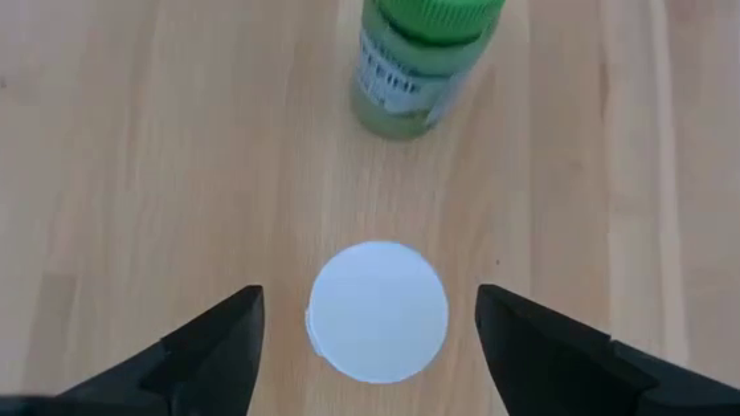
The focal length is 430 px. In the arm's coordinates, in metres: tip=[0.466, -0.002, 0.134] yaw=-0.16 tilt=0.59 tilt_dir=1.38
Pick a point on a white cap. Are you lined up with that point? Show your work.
White cap: pixel (379, 302)
Where the gripper would land: (367, 316)
Gap right in the picture ≈ 0.003 m
Gap up in the picture ≈ 0.005 m
Picture right, in the arm's axes = (cos(yaw), sin(yaw)) = (cos(-0.16), sin(-0.16)) = (0.987, -0.159)
Picture up, in the arm's axes = (-sin(yaw), cos(yaw)) = (0.159, 0.987)
Move = gap right × picture right + gap up × picture up = 0.003 × (0.987, -0.159) + 0.005 × (0.159, 0.987) = (0.004, 0.004) m
Goal = tip + move = (0.466, -0.002) + (0.004, 0.004) = (0.470, 0.002) m
Distance to move = √(0.004² + 0.004²) = 0.006 m
Lined up (within 0.02 m)? 0.006 < 0.02, so yes
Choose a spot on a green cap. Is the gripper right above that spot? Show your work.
Green cap: pixel (444, 20)
Where the gripper would land: (367, 316)
Gap right in the picture ≈ 0.024 m
Gap up in the picture ≈ 0.094 m
Picture right, in the arm's axes = (cos(yaw), sin(yaw)) = (cos(-0.16), sin(-0.16)) = (0.987, -0.159)
Picture up, in the arm's axes = (-sin(yaw), cos(yaw)) = (0.159, 0.987)
Move = gap right × picture right + gap up × picture up = 0.024 × (0.987, -0.159) + 0.094 × (0.159, 0.987) = (0.039, 0.089) m
Goal = tip + move = (0.466, -0.002) + (0.039, 0.089) = (0.505, 0.087) m
Distance to move = √(0.039² + 0.089²) = 0.097 m
Lined up (within 0.02 m)? 0.097 ≥ 0.02, so no
